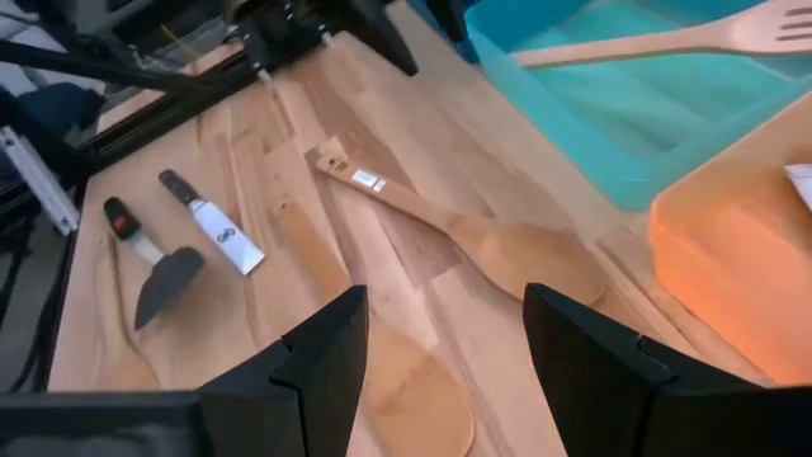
Q1. Is it wrong to say that the wooden spoon located at (415, 400) sits left of the wooden spatula located at (765, 31) from the camera's point of view?
A1. no

Q2. If we keep only the pixel columns to the right of the wooden spatula located at (765, 31)'s center, is the wooden spoon located at (415, 400)'s center kept?
A2. no

